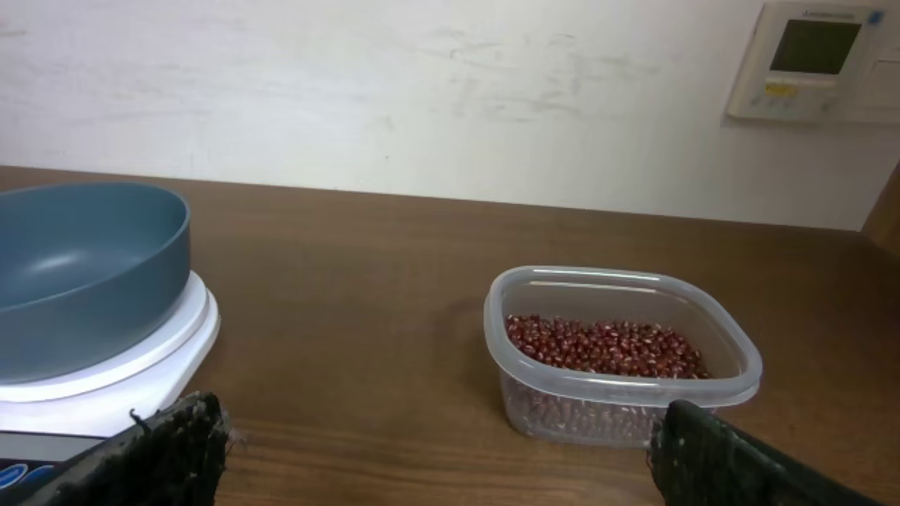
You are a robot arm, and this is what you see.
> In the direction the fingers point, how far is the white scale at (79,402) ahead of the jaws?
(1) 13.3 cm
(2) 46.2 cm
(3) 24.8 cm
(1) 13.3 cm
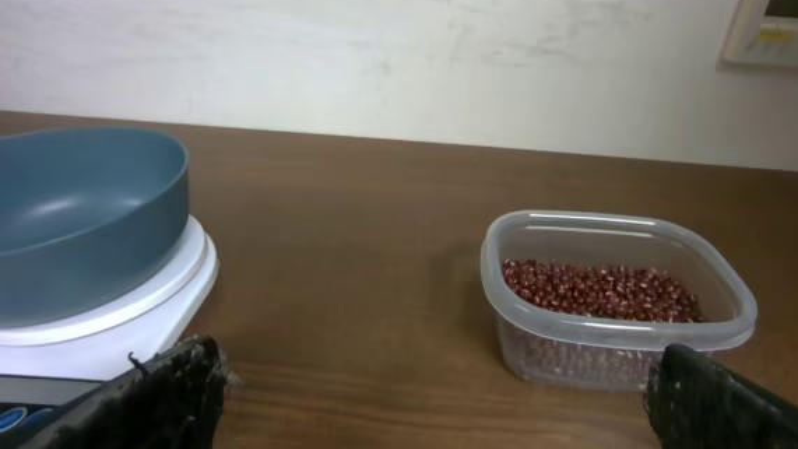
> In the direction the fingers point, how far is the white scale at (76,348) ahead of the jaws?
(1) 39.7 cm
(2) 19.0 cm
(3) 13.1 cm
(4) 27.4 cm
(3) 13.1 cm
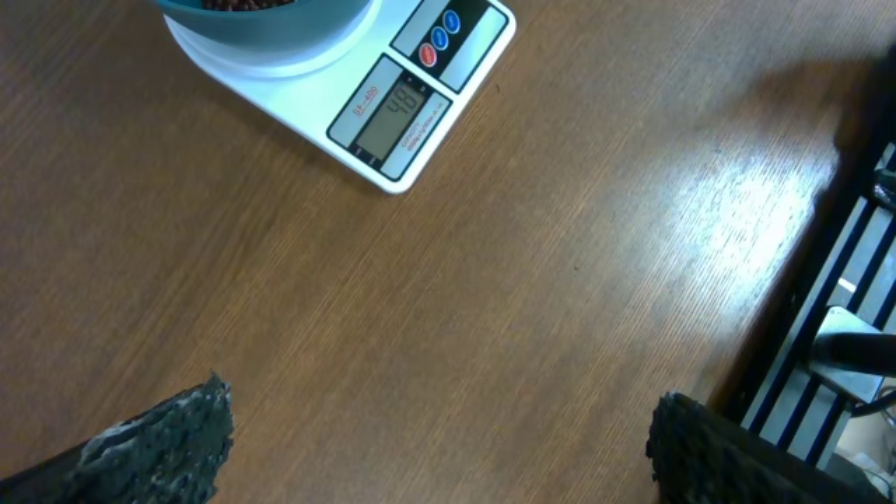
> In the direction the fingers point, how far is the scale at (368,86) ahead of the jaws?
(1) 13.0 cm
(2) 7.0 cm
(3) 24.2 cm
(3) 24.2 cm
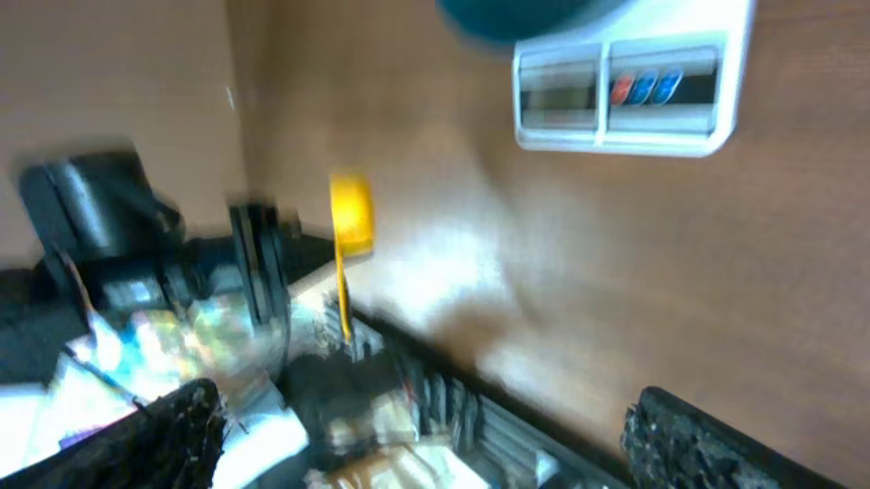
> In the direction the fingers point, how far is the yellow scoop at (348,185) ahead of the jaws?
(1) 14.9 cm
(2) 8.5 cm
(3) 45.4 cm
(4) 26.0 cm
(4) 26.0 cm
